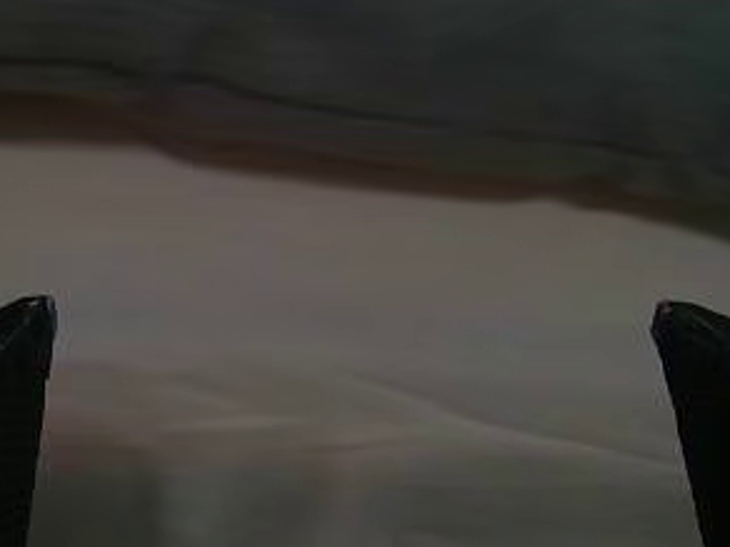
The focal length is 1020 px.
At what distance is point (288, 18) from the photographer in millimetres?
242

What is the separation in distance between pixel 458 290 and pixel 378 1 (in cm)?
9.4

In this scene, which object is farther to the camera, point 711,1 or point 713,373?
point 711,1

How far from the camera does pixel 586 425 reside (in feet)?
0.98

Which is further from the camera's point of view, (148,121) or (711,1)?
(148,121)

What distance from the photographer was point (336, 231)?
0.985 feet

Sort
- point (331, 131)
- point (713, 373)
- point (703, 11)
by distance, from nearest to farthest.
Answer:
point (713, 373), point (703, 11), point (331, 131)

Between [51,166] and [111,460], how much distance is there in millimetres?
93

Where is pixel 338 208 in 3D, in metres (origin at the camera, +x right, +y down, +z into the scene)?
(-0.009, -0.019, 0.302)

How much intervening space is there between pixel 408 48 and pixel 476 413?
4.26 inches

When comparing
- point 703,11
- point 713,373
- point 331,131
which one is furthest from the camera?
point 331,131

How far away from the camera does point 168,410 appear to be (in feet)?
0.96

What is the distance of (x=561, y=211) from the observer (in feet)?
1.00

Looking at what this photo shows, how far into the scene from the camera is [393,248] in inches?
11.80

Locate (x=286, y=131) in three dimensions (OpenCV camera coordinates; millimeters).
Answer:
(-23, -40, 284)

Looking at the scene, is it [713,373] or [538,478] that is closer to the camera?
[713,373]

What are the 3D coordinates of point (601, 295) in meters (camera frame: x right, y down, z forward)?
(0.067, 0.006, 0.302)

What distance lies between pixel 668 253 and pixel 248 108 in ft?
0.43

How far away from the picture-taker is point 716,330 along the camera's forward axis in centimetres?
10.6

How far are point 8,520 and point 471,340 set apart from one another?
212 mm

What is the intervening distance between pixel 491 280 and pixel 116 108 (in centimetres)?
12.6

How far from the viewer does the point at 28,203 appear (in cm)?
29.9

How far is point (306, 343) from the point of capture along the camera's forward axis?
29.2cm
